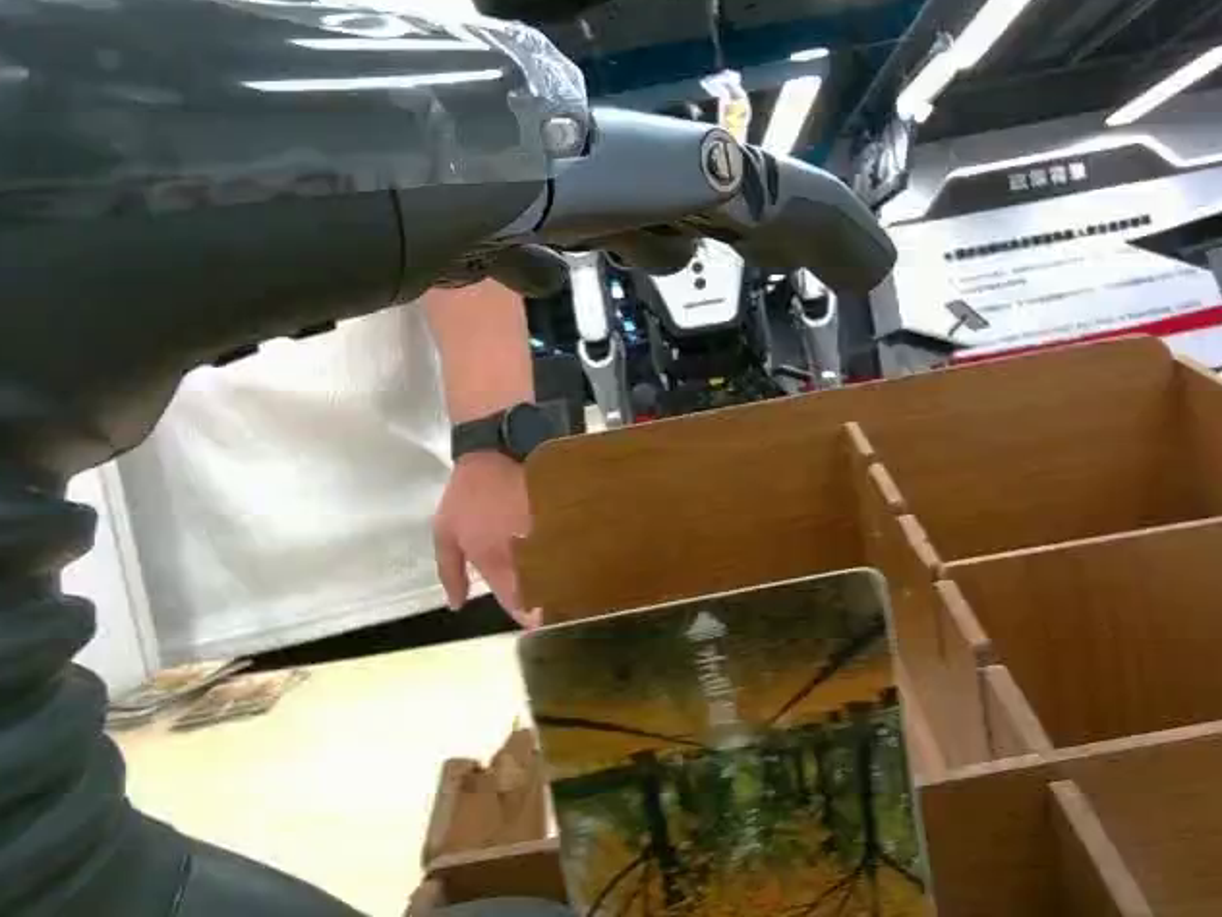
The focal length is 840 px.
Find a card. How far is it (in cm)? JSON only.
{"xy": [727, 761], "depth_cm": 12.4}
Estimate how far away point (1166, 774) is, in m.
0.127
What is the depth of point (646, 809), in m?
0.124
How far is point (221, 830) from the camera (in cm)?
36.5
